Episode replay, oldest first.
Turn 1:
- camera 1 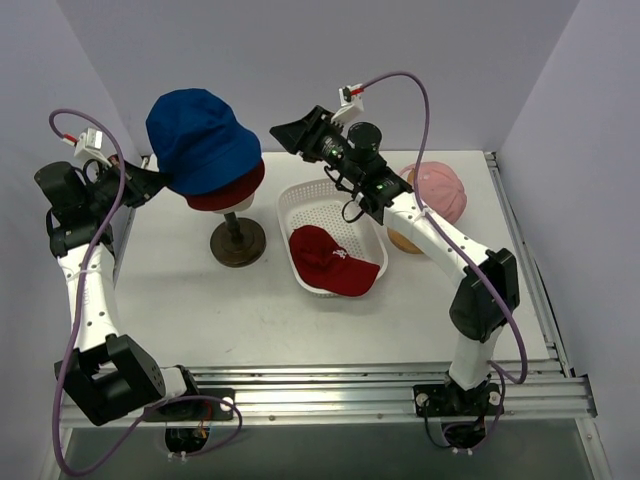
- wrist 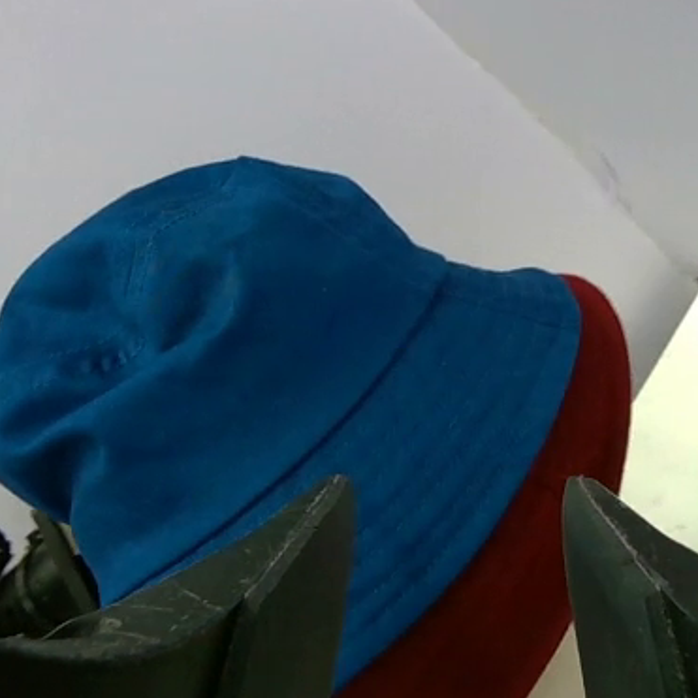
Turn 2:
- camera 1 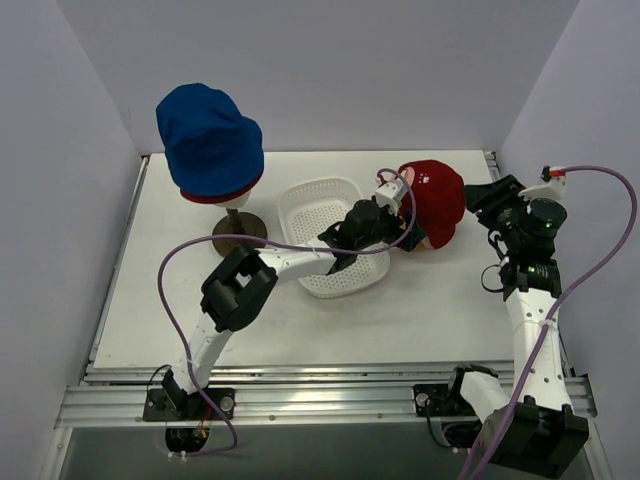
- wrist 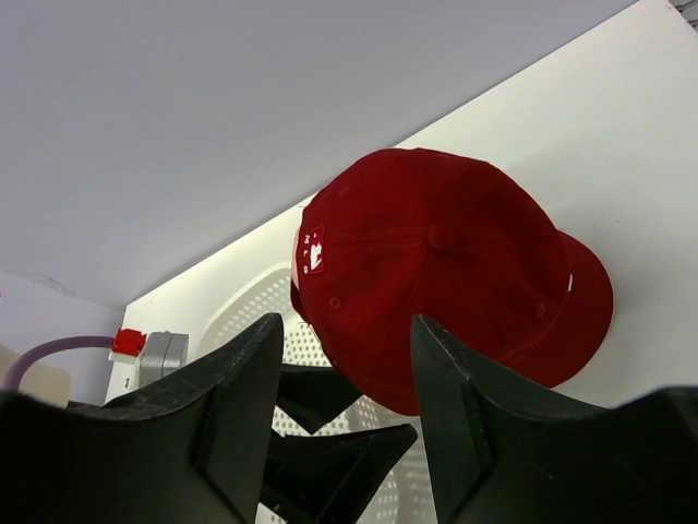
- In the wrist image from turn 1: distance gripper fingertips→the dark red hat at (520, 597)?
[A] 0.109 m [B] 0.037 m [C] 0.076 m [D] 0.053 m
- [C] 0.076 m
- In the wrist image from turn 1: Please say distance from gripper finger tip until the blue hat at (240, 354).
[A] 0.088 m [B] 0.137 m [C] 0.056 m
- [A] 0.088 m
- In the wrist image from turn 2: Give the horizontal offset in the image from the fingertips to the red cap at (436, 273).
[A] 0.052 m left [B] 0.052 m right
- [B] 0.052 m right
